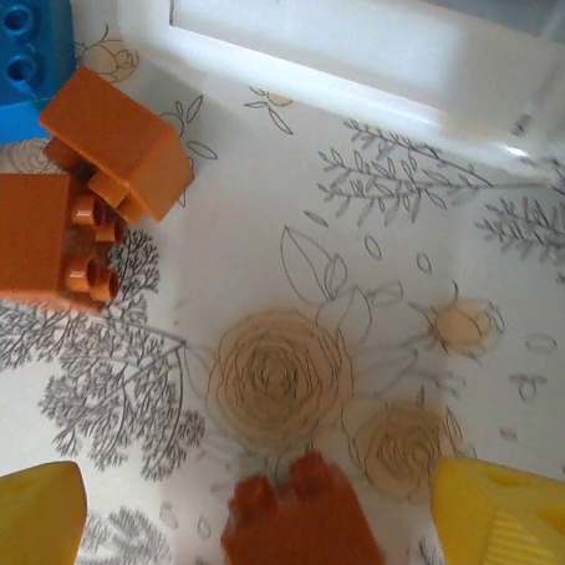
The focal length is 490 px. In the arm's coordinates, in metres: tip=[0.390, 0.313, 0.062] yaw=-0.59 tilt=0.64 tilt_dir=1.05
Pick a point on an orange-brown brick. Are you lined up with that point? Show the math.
Orange-brown brick: at (301, 535)
Spot straight below the gripper: (265, 456)
Error right in the image ≈ 0.009 m
Error up in the image ≈ -0.013 m
Image right, in the arm's axes = (cos(yaw), sin(yaw)) = (cos(-0.59), sin(-0.59)) = (0.831, -0.556)
Image up, in the arm's axes = (-sin(yaw), cos(yaw)) = (0.556, 0.831)
Move = error right × image right + error up × image up = 0.009 × (0.831, -0.556) + (-0.013) × (0.556, 0.831) = (0.000, -0.016) m
Target = tip + move = (0.390, 0.313) + (0.000, -0.016) = (0.390, 0.297) m
Length of the move = √(0.000² + (-0.016)²) = 0.016 m
Lined up (within 0.02 m)? 0.016 < 0.02, so yes
